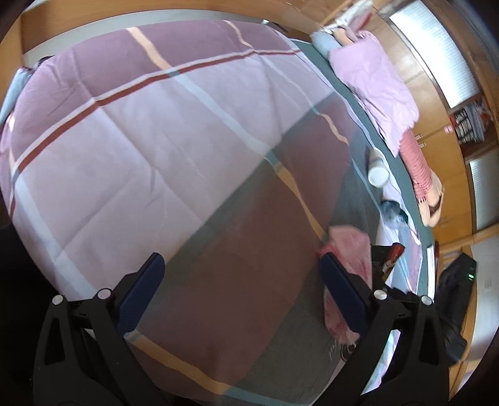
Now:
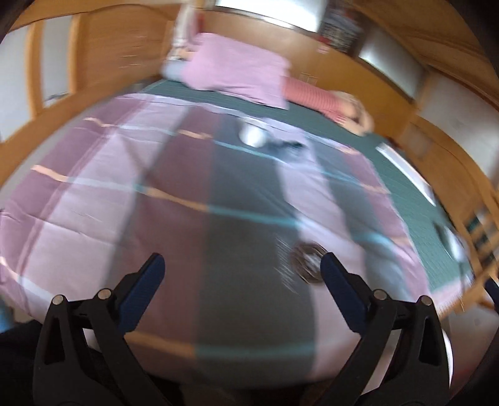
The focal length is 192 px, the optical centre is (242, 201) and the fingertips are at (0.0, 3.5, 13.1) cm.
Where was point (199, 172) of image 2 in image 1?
[327, 179]
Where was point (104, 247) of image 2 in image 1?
[183, 216]
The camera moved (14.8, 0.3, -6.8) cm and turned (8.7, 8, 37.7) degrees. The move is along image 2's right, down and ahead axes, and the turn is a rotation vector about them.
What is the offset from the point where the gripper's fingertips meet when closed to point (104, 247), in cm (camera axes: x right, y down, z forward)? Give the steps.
Same point in image 1: (183, 216)
Lens distortion: too large to triangulate
Depth by eye ≈ 20.1 cm
Right of the camera ≈ -18.2 cm
Down from the camera ≈ 6.1 cm
Offset = (right, down, depth) - fingertips = (-18.2, 6.1, 20.1) - (0.0, 3.5, 13.1) = (-18.2, 2.6, 7.0) cm
Is that point where the fingertips would close? no
